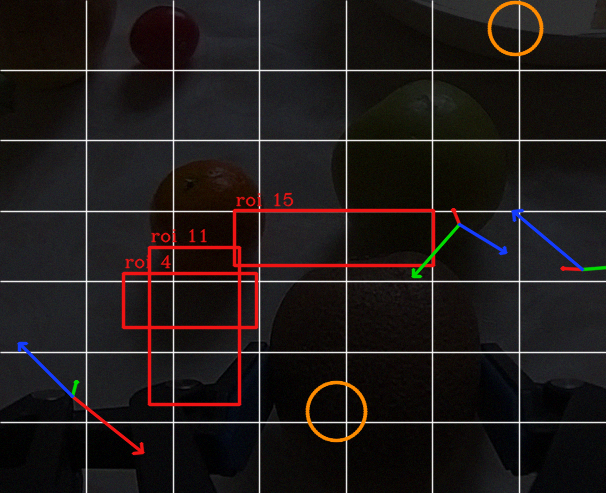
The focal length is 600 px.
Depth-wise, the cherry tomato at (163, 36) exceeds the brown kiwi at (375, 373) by 13 cm.
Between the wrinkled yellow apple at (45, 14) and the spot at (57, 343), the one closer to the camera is the spot at (57, 343).
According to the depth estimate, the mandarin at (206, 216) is 18 cm from the camera.
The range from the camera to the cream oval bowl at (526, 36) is 20 cm.
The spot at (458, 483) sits 15 cm from the camera.
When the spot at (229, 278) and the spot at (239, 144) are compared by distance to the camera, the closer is the spot at (229, 278).
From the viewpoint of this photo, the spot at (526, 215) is 19 cm away.
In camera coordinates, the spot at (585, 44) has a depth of 19 cm.
